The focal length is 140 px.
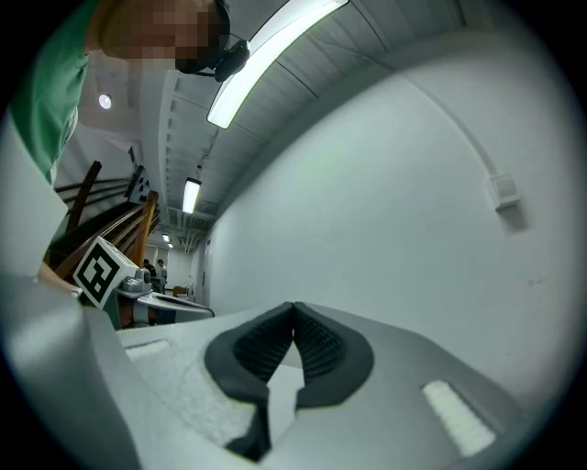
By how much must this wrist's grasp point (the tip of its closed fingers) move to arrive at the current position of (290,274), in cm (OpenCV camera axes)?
(-2.0, 17.8, 65.1)

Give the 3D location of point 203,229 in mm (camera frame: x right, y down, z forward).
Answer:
(-2835, -117, 3826)

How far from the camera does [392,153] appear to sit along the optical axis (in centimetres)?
45.5

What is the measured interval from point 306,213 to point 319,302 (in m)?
0.459

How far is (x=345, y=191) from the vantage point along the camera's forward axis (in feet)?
1.965

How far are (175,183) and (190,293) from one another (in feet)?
14.601

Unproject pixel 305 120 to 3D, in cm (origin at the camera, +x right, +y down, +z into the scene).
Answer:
(9.3, -97.0, 99.5)

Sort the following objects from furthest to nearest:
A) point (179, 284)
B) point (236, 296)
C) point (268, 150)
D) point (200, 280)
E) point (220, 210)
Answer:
point (179, 284) > point (200, 280) > point (220, 210) > point (268, 150) > point (236, 296)

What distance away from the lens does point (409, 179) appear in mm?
399

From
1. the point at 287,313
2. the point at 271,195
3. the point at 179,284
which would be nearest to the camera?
the point at 287,313

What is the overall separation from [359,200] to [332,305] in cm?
45.1

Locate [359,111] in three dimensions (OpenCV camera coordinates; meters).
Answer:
(0.368, -0.704, 0.603)

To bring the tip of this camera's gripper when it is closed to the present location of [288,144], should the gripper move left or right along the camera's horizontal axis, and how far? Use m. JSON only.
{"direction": "left", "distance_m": 0.052}

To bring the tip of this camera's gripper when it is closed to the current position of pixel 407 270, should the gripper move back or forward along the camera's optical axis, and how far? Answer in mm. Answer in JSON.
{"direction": "forward", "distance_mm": 257}

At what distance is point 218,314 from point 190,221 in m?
2.856

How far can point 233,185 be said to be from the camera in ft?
7.609

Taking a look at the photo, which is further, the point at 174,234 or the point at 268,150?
the point at 174,234

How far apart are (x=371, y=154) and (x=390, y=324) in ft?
2.217

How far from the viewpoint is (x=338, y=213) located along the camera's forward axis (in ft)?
1.986

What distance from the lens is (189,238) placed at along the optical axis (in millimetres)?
4394

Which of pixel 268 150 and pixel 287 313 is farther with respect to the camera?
pixel 268 150

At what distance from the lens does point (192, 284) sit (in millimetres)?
4627

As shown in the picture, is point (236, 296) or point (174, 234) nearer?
point (236, 296)

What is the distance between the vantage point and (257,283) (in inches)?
39.54

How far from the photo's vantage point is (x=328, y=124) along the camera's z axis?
0.771 metres

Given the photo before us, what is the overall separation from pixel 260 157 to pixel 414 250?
175.2cm

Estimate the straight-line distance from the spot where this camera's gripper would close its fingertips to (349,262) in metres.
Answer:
0.474
